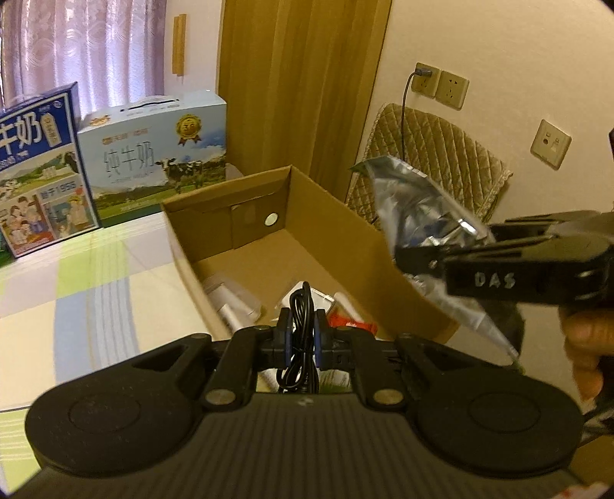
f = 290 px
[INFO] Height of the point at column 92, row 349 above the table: 0cm
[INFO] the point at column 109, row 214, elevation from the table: 3cm
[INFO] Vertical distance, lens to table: 34cm
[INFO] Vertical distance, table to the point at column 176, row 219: 10cm
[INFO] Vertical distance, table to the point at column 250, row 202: 9cm
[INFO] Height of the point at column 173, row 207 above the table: 12cm
